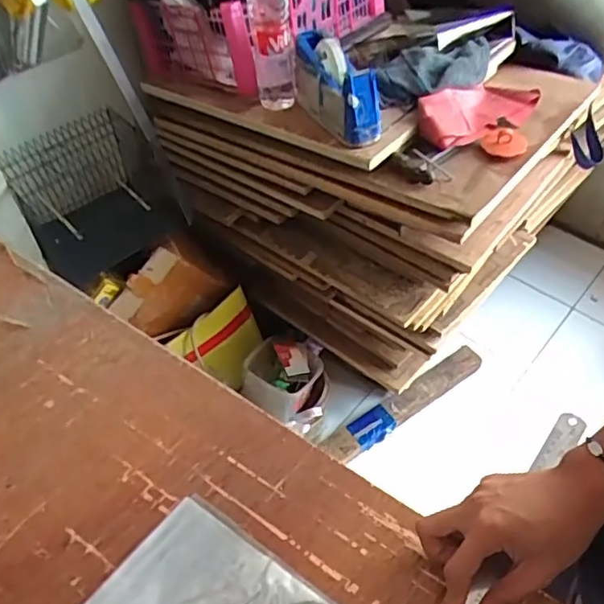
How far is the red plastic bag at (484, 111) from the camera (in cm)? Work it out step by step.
Edge pixels: (418, 125), (540, 99)
Real size ≈ 20.9 cm
Size in the image = √((540 − 418)² + (125 − 99)²) = 125 px
Focal length ≈ 590 px
Distance from the camera = focal length × real size ÷ size in the image = 590 × 20.9 ÷ 125 = 98.6 cm
